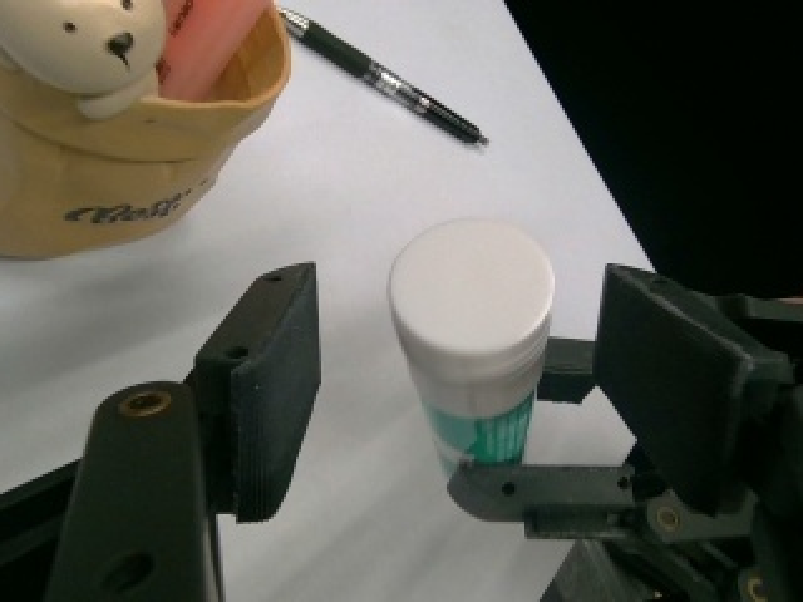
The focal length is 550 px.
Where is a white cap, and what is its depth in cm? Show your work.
Location: (470, 282)
Edges: (471, 219), (471, 380)
Size in the image = 380 - 219 = 161 px
Physical size ≈ 2.7 cm
Distance from the camera = focal length · physical size / size in the image = 550 · 2.7 / 161 = 9.2 cm
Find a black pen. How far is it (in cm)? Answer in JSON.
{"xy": [309, 31], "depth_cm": 27.0}
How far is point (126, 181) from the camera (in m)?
0.136
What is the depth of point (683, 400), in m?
0.086
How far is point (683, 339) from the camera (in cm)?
8.6
